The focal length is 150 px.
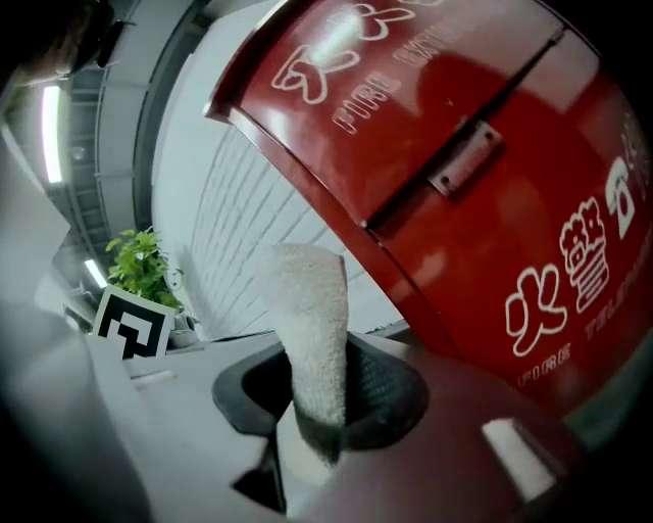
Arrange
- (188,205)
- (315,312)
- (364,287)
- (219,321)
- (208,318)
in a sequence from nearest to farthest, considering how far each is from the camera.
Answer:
1. (315,312)
2. (364,287)
3. (188,205)
4. (219,321)
5. (208,318)

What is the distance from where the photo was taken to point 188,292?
44.50 inches

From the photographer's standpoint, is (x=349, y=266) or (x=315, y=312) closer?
(x=315, y=312)

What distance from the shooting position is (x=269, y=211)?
0.427 metres

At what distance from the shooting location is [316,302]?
0.079 metres

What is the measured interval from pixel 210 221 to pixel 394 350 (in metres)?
0.813

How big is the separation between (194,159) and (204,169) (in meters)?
0.183

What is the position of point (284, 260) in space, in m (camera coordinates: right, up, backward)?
(-0.022, -0.003, -0.083)

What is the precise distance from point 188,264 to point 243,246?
831mm

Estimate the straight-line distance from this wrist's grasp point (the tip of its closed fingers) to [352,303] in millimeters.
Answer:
274

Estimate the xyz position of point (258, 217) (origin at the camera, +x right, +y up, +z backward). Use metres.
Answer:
(-0.207, 0.122, -0.454)

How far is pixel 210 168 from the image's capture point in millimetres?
541

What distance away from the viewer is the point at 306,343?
2.89 inches

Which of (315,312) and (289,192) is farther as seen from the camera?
(289,192)

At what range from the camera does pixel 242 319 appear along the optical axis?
0.674 metres

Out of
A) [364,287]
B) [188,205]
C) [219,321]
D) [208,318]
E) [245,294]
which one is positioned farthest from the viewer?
[208,318]

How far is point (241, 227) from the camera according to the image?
1.665 ft

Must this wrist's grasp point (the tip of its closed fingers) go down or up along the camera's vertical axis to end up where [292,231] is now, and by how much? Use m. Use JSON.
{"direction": "up", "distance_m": 0.119}

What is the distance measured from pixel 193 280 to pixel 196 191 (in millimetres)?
676

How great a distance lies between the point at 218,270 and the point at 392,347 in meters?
0.821

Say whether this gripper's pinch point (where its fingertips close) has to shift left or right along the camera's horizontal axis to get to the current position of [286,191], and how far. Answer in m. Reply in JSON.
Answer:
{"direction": "left", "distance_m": 0.095}

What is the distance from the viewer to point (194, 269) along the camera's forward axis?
87.1 cm

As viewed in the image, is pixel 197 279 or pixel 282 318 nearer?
pixel 282 318

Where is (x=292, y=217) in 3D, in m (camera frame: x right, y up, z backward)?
(-0.085, 0.103, -0.394)

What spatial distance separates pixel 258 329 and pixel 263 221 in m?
0.480

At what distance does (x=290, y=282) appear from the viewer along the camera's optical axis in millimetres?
81

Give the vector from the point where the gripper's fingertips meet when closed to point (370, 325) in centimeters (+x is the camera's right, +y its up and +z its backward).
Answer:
(12.0, -11.7, -24.4)
